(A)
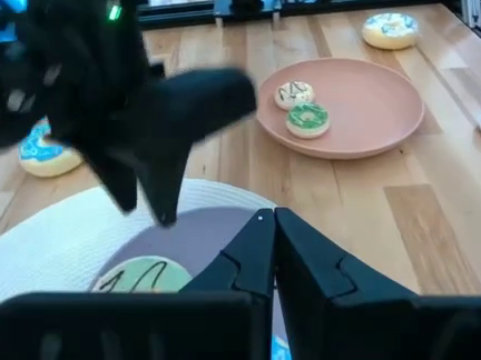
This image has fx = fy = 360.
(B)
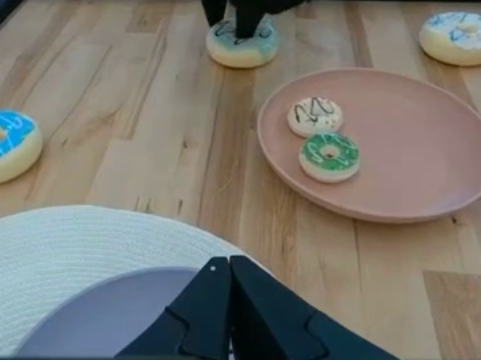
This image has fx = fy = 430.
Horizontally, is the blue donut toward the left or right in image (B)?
left
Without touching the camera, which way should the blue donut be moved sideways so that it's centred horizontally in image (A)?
right
